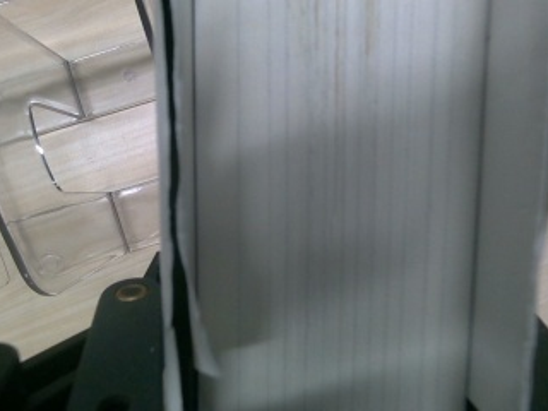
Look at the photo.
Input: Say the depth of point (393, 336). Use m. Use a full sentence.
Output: Seen from the camera, point (393, 336) lies at a depth of 0.062 m.
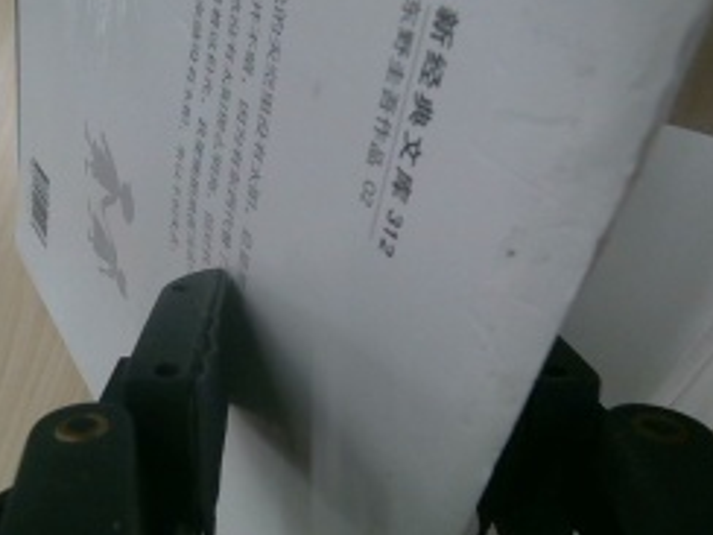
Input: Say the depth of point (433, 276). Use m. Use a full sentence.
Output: Seen from the camera, point (433, 276) lies at a depth of 0.072 m.
